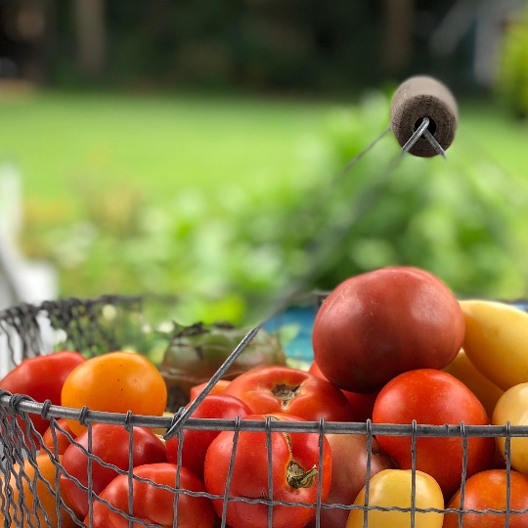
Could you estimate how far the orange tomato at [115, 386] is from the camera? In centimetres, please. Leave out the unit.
75.4

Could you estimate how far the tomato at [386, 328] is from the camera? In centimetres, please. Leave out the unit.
75.9

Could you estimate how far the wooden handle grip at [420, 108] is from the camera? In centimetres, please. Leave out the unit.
73.5

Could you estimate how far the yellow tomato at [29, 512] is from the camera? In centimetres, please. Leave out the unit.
74.2

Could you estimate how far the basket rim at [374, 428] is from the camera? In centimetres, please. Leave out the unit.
66.7

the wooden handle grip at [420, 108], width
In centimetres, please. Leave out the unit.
3.0

